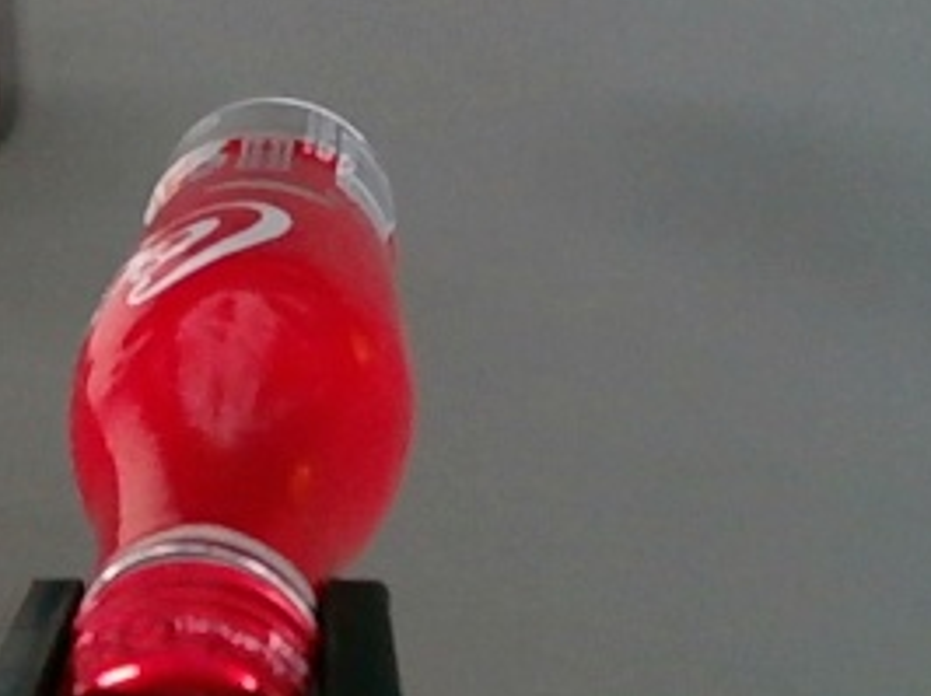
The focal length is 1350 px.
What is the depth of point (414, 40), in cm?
51.5
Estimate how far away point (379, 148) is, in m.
0.529
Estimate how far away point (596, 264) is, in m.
0.540
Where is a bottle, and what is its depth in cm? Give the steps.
Pixel: (239, 379)
Opposite edges: (78, 476), (397, 489)
Size in the image = sqrt((397 - 78)^2 + (489 - 476)^2) = 319 px
Physical size ≈ 4.4 cm
Depth = focal length * physical size / size in the image = 1350 * 4.4 / 319 = 18.6 cm
